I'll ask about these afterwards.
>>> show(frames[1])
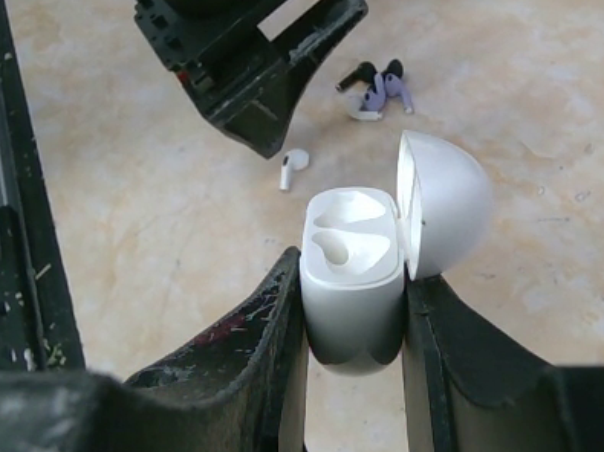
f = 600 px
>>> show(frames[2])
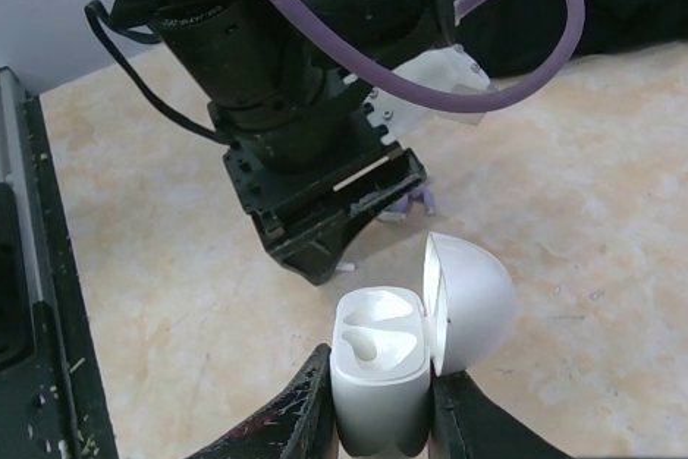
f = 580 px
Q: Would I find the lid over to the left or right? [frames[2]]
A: right
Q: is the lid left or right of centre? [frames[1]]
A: right
